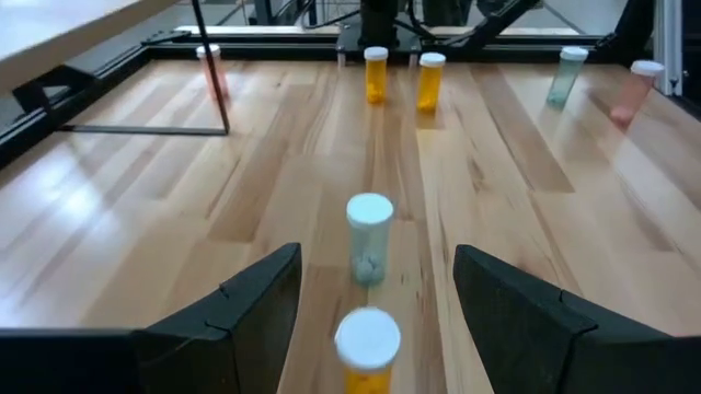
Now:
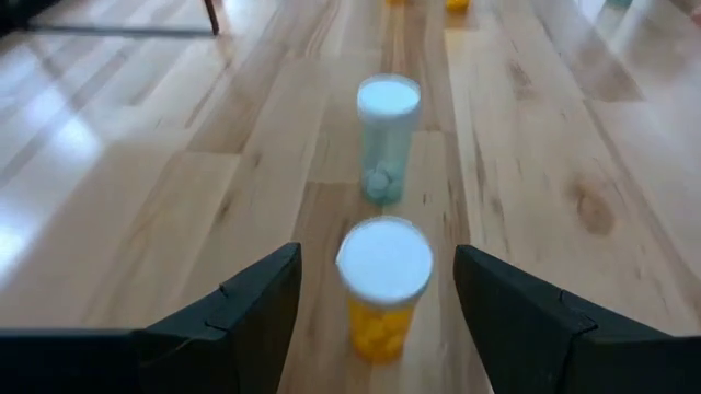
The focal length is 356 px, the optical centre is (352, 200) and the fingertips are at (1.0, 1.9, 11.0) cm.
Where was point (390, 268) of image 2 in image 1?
[373, 346]
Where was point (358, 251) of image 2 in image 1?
[351, 334]
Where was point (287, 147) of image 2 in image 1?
[289, 234]
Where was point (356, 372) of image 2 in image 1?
out of view
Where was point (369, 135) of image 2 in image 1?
[356, 234]
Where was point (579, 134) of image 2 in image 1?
[523, 221]
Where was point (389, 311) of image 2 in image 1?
[372, 374]
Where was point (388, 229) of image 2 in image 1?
[371, 316]
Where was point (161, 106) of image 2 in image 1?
[183, 199]
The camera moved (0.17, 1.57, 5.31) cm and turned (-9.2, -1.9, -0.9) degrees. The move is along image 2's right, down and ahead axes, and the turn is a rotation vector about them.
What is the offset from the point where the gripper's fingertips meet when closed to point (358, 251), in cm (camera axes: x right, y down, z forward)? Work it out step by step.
Same point in image 1: (351, 334)
Lens distortion: small, but the parallax is too slight for a reliable depth
Depth by eye ≈ 10.3 cm
Right of the camera = (x − centre x) × depth ÷ focal length = (358 − 352) × 10.3 ÷ 356 = 0.2 cm
Down from the camera = (y − centre y) × depth ÷ focal length = (251 − 200) × 10.3 ÷ 356 = 1.5 cm
Offset = (right, down, depth) − fingertips = (0.2, 1.5, 10.3) − (1.0, 1.9, 11.0) = (-0.8, -0.4, -0.7) cm
Between the fingers? yes
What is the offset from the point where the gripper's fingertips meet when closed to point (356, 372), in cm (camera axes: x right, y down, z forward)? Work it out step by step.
Same point in image 1: out of view, so can't triangulate
Depth by eye ≈ 14.0 cm
Right of the camera = (x − centre x) × depth ÷ focal length = (356 − 352) × 14.0 ÷ 356 = 0.2 cm
Down from the camera = (y − centre y) × depth ÷ focal length = (372 − 200) × 14.0 ÷ 356 = 6.8 cm
Offset = (right, down, depth) − fingertips = (0.2, 6.8, 14.0) − (1.0, 1.9, 11.0) = (-0.8, 4.9, 3.0) cm
Between the fingers? no
